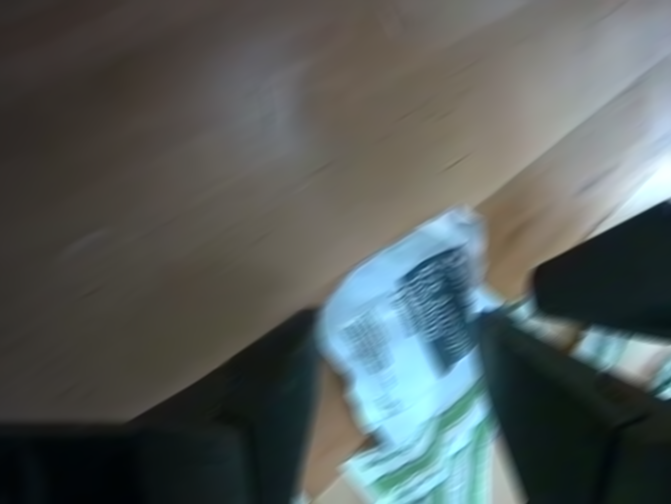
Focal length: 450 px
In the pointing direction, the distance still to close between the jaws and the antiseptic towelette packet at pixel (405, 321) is 0.6 cm.
